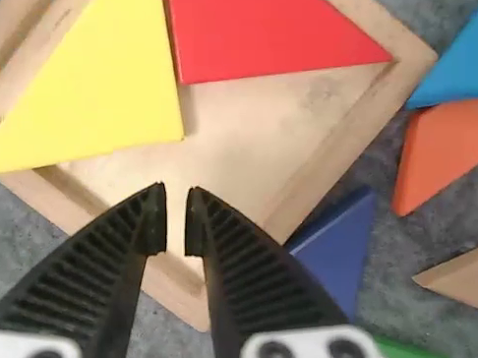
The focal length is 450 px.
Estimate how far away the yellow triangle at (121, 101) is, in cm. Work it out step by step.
Actual size ≈ 5.0 cm
Edges: (53, 51), (176, 141)
Size in pixels = √((176 − 53)² + (141 − 51)²) = 152 px
Distance from the camera = focal length × actual size / size in pixels = 450 × 5.0 / 152 = 14.8 cm
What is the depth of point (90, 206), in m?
0.156
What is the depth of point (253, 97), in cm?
15.1
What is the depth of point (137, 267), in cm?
10.3
